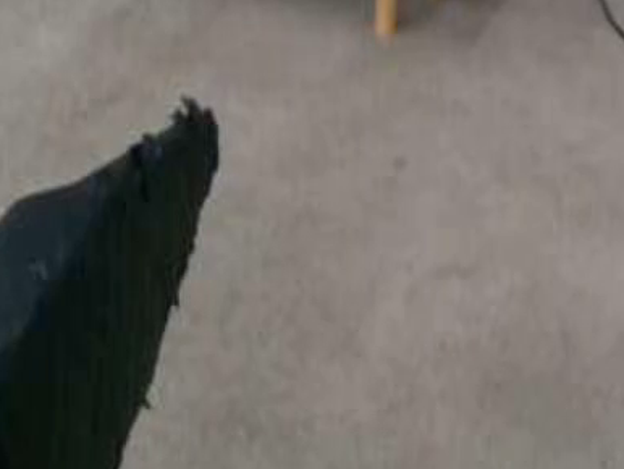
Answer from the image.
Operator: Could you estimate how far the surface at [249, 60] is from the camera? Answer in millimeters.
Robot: 1209 mm
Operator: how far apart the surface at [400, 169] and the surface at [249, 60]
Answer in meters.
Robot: 0.312 m
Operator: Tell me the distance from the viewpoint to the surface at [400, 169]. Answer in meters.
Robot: 1.012 m
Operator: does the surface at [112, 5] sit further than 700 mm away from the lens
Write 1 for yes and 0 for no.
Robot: 1
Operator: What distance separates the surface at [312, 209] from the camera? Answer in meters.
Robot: 0.963 m
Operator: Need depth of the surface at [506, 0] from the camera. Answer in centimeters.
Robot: 133.9 cm
